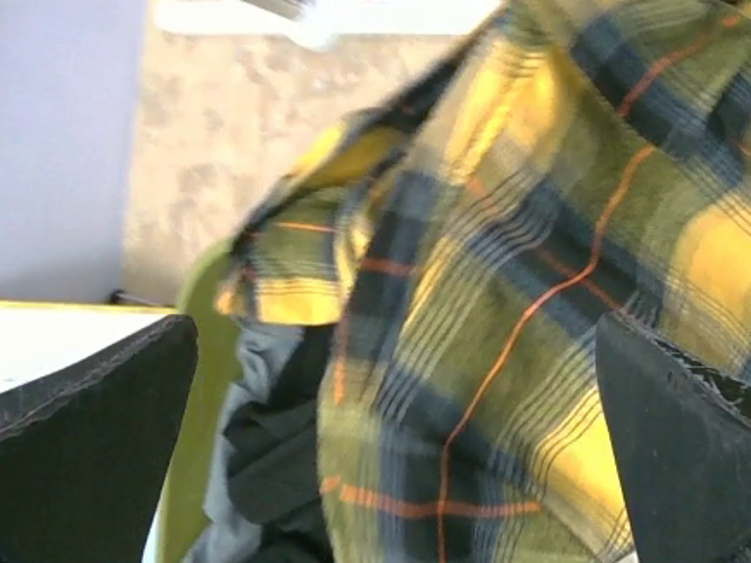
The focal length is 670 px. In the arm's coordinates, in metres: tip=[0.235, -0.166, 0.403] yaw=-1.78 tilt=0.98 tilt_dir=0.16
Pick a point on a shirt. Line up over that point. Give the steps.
Shirt: pixel (627, 149)
Spot straight below the gripper: (545, 299)
Gap right in the picture ~ 0.024 m
Gap up in the picture ~ 0.058 m
Picture right, in the arm's axes = (cos(yaw), sin(yaw)) = (cos(-1.78), sin(-1.78)) = (-0.208, -0.978)
Picture up, in the arm's axes = (-sin(yaw), cos(yaw)) = (0.978, -0.208)
Move = gap right * picture right + gap up * picture up = 0.024 * (-0.208, -0.978) + 0.058 * (0.978, -0.208) = (0.052, -0.036) m
Target = tip + move = (0.235, -0.166) + (0.052, -0.036) = (0.287, -0.202) m
Distance to move = sqrt(0.052**2 + (-0.036)**2) = 0.063 m
Lined up already (within 0.02 m)? 0.063 >= 0.02, so no
